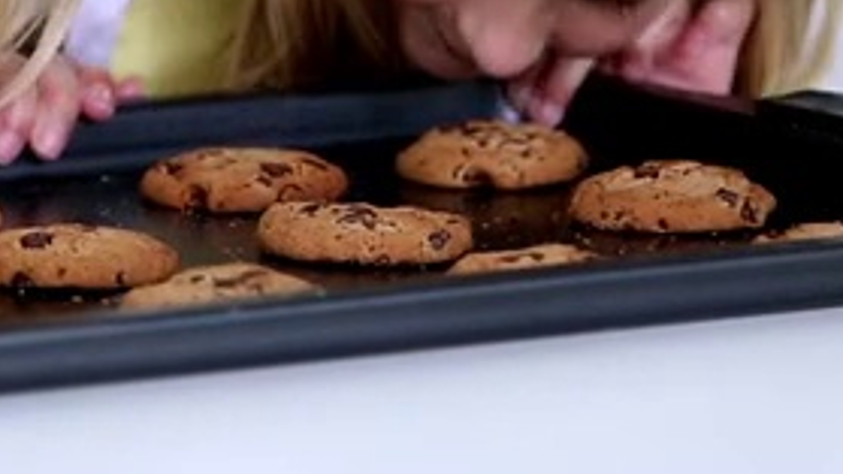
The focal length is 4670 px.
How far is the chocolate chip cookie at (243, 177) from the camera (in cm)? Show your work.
Opposite edges: (140, 181), (348, 181)
Actual span ≈ 7.6 cm
Span in pixels = 348 − 140 = 208 px
Distance = focal length × actual span ÷ span in pixels = 4670 × 7.6 ÷ 208 = 170.6 cm
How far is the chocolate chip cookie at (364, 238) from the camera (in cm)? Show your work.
Opposite edges: (256, 234), (472, 234)
Actual span ≈ 7.4 cm
Span in pixels = 472 − 256 = 216 px
Distance = focal length × actual span ÷ span in pixels = 4670 × 7.4 ÷ 216 = 160.0 cm
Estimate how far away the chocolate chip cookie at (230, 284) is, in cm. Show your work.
Opposite edges: (117, 302), (312, 282)
Actual span ≈ 6.2 cm
Span in pixels = √((312 − 117)² + (302 − 282)²) = 196 px
Distance = focal length × actual span ÷ span in pixels = 4670 × 6.2 ÷ 196 = 147.7 cm
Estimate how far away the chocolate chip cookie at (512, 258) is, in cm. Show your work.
Opposite edges: (446, 271), (594, 254)
Actual span ≈ 4.9 cm
Span in pixels = √((594 − 446)² + (271 − 254)²) = 149 px
Distance = focal length × actual span ÷ span in pixels = 4670 × 4.9 ÷ 149 = 153.6 cm
